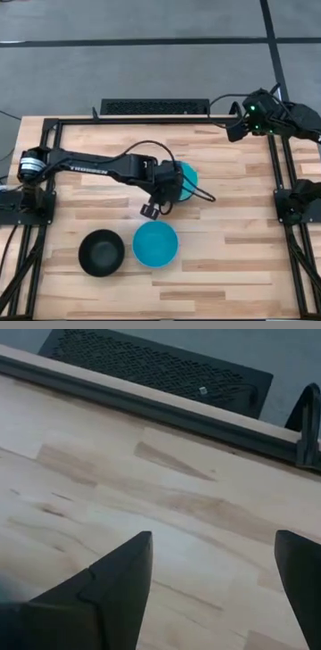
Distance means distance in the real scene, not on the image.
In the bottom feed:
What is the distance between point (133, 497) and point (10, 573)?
16.2cm

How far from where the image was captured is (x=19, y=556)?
1.125 feet

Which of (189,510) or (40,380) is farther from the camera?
(40,380)

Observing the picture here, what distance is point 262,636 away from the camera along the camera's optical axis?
280 mm

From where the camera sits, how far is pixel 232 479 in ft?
1.086

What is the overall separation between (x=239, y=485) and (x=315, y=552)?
254 mm

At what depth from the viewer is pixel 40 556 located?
33.9cm

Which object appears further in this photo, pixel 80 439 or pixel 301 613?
pixel 80 439

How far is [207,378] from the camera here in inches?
27.05

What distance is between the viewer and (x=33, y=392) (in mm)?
407

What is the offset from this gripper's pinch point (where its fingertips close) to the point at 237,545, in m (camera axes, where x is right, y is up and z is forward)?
(0.064, -0.042, 0.201)

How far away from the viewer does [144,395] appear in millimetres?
371

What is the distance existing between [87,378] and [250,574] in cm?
31.7

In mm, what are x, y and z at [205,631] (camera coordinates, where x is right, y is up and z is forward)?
(46, -145, 289)

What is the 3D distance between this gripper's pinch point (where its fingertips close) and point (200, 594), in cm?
21.5

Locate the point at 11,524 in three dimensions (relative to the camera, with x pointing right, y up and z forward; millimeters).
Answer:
(-175, -42, 356)

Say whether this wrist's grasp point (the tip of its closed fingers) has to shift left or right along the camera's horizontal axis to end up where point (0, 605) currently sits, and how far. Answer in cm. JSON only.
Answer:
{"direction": "left", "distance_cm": 4.0}

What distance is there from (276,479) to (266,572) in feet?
0.344

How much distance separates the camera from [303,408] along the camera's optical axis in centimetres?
31.8

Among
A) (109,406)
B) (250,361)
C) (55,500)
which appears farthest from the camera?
(250,361)

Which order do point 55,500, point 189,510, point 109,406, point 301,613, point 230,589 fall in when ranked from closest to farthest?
point 301,613, point 230,589, point 189,510, point 55,500, point 109,406

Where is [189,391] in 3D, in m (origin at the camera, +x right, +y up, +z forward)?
(0.070, 0.231, 0.680)

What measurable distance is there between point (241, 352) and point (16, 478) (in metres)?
1.323

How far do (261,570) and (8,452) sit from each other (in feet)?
1.115

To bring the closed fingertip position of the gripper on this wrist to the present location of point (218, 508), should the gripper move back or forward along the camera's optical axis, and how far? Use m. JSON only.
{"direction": "forward", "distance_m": 0.216}

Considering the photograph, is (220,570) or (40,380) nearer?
(220,570)

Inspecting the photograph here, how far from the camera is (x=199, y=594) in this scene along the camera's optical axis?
30.1 cm
